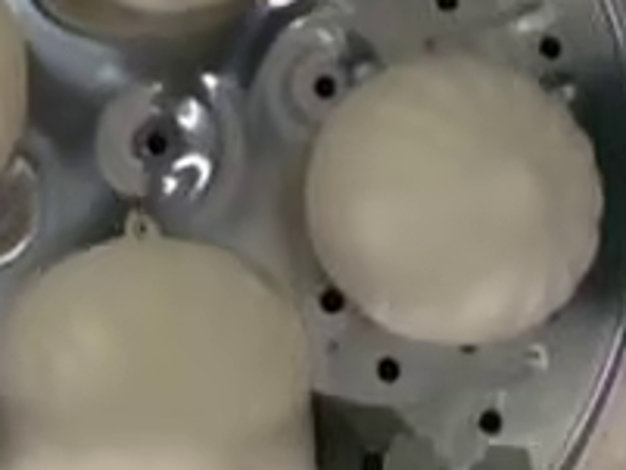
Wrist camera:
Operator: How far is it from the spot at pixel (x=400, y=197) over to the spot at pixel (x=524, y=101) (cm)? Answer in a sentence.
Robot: The spot at pixel (x=400, y=197) and the spot at pixel (x=524, y=101) sit about 4 cm from each other.
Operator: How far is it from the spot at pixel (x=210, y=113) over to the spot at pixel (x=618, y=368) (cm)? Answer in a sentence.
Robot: The spot at pixel (x=210, y=113) and the spot at pixel (x=618, y=368) sit about 13 cm from each other.
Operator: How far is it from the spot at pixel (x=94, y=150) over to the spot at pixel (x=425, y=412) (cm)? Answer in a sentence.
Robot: The spot at pixel (x=94, y=150) and the spot at pixel (x=425, y=412) sit about 11 cm from each other.
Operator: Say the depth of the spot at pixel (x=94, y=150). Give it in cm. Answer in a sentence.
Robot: Looking through the camera, the spot at pixel (x=94, y=150) is about 27 cm away.
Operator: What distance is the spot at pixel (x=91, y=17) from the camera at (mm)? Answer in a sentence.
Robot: The camera is separated from the spot at pixel (x=91, y=17) by 276 mm.
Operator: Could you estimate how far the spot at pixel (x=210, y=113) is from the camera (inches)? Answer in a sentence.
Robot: The spot at pixel (x=210, y=113) appears at a camera distance of 11 in.
